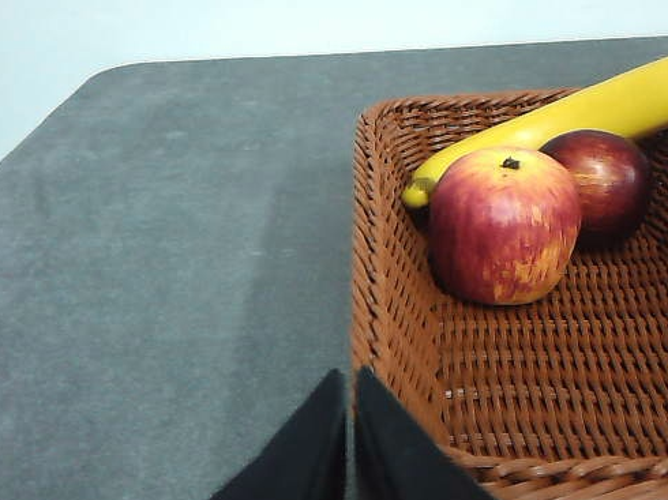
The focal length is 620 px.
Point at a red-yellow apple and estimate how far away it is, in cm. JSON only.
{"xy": [503, 225], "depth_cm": 26.9}
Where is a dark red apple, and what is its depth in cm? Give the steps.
Position in the image: (607, 185)
Opposite edges: (584, 131), (625, 229)
Size in pixels = √((625 - 584)² + (229 - 131)²) = 106 px
True size ≈ 5.5 cm
Depth = focal length × true size / size in pixels = 620 × 5.5 / 106 = 32.2 cm
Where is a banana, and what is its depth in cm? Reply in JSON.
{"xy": [585, 116], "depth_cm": 34.8}
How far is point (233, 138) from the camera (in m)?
0.513
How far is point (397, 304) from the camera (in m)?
0.245
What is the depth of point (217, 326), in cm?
31.5
